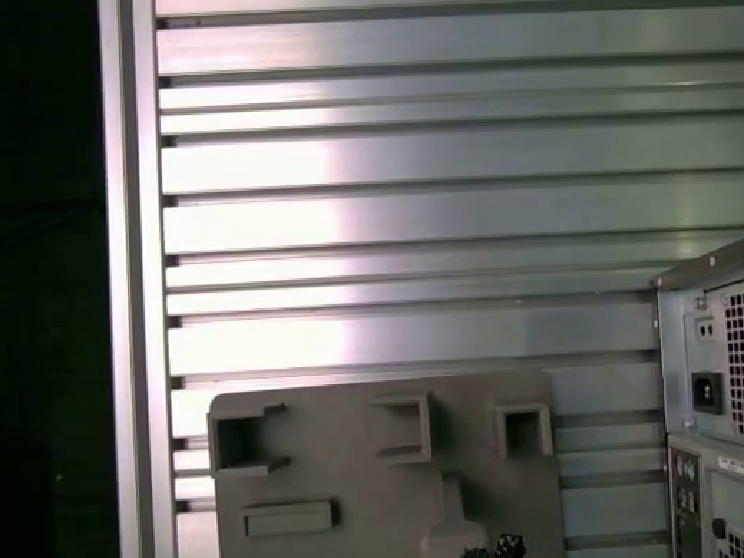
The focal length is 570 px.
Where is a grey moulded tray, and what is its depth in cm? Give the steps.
Location: (357, 491)
Endpoints: (219, 529), (559, 500)
Span in pixels = sqrt((559 - 219)^2 + (529 - 500)^2) = 341 px
Physical span: about 21.7 cm
Depth = focal length * physical span / span in pixels = 570 * 21.7 / 341 = 36.3 cm
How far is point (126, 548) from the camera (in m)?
0.362
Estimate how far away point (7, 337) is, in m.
1.172
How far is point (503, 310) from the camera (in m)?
0.373
